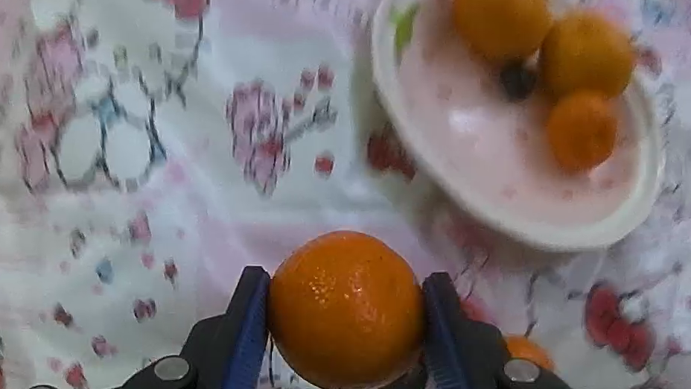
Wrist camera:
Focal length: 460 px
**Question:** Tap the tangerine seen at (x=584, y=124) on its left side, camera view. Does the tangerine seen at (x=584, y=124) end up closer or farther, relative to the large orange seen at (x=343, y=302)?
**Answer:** farther

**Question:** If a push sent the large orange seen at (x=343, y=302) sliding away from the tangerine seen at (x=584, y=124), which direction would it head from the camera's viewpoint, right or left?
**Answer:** left

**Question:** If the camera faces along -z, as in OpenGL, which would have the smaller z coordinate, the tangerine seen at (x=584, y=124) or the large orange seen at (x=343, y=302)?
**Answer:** the tangerine

